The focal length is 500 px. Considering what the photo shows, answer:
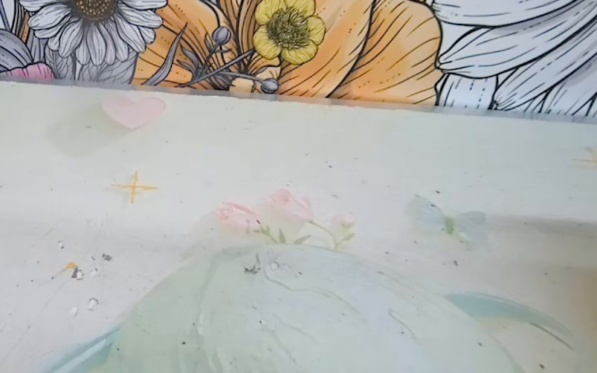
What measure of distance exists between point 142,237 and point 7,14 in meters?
0.26

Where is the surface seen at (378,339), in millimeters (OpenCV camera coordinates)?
(34, 70, 268)

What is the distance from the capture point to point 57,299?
23.5cm

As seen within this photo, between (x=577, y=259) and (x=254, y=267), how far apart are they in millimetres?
183

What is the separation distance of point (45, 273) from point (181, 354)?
0.283 ft

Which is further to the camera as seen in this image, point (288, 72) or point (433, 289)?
point (288, 72)

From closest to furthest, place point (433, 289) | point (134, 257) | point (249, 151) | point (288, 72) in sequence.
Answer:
1. point (134, 257)
2. point (433, 289)
3. point (249, 151)
4. point (288, 72)

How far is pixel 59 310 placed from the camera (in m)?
0.23

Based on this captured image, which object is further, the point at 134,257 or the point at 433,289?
the point at 433,289

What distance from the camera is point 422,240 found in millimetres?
335

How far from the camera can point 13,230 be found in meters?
0.26

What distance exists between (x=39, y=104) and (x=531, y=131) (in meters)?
0.38

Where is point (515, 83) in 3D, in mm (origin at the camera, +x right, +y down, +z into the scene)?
(168, -81, 509)

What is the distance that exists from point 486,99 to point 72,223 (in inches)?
14.96

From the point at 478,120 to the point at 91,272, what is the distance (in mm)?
330

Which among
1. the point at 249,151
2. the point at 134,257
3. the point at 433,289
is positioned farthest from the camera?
the point at 249,151

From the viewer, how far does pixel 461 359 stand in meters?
0.27

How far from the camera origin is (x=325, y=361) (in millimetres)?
250

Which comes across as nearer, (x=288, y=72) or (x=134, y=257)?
(x=134, y=257)

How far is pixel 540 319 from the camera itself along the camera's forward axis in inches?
12.01

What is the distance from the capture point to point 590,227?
377 mm

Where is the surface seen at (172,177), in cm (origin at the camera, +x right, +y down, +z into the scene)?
(-8.5, -0.6, 33.2)

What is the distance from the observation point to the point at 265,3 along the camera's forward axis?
43.2cm
